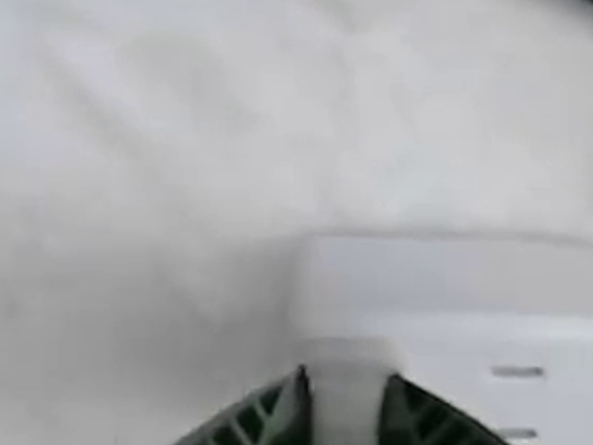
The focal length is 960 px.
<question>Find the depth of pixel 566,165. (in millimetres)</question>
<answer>117 millimetres</answer>
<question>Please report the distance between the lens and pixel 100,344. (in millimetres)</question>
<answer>133 millimetres</answer>
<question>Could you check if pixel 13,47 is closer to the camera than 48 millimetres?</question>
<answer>no</answer>
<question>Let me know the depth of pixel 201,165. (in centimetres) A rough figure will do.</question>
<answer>12 centimetres</answer>
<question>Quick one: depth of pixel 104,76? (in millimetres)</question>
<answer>109 millimetres</answer>
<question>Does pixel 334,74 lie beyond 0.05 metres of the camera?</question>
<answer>yes</answer>
